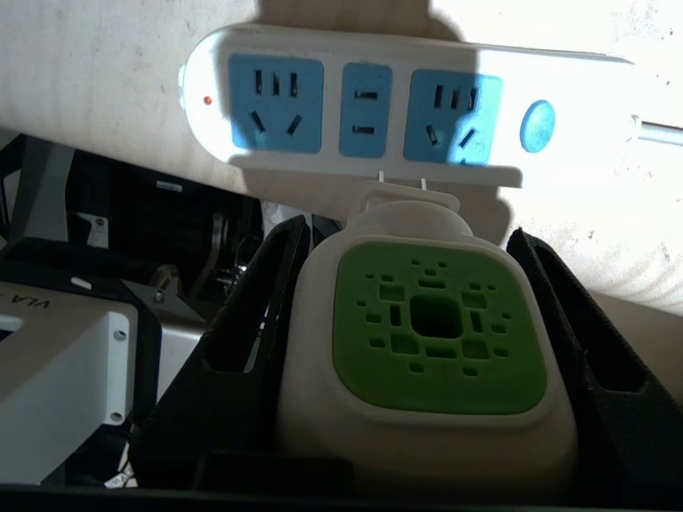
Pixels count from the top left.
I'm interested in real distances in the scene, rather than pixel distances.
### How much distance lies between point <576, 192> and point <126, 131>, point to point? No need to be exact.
0.22 meters.

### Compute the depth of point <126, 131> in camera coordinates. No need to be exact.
0.23 meters.

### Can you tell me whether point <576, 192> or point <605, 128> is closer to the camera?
Point <605, 128>.

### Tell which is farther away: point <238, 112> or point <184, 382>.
Point <238, 112>.

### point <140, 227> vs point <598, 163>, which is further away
Point <140, 227>.

